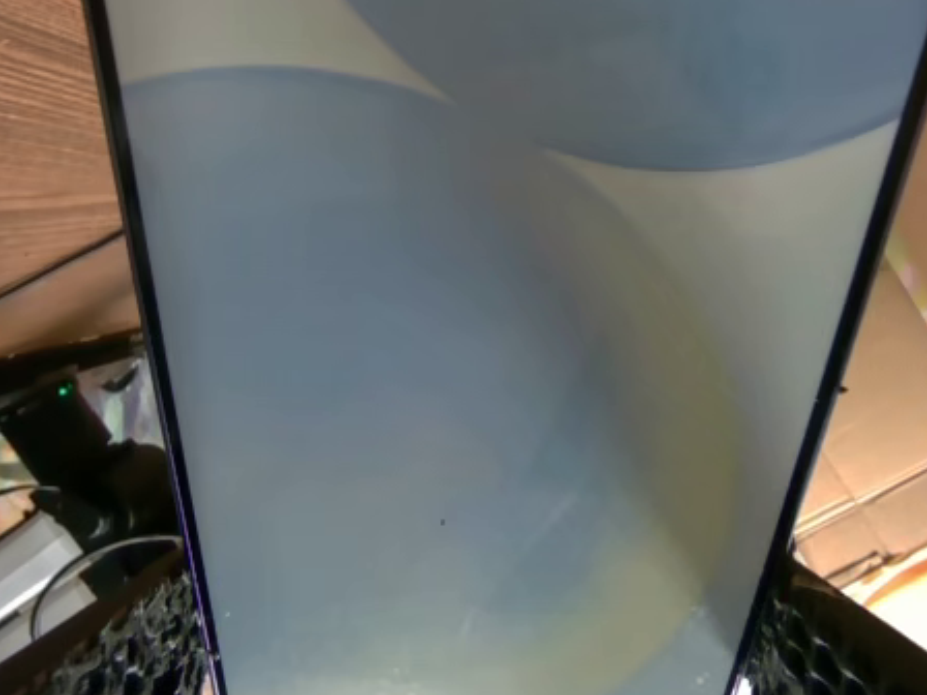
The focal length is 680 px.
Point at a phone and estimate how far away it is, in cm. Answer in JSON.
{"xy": [512, 191], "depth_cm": 6.5}
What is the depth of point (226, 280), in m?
0.07
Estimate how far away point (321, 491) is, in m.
0.08
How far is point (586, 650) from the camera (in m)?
0.09
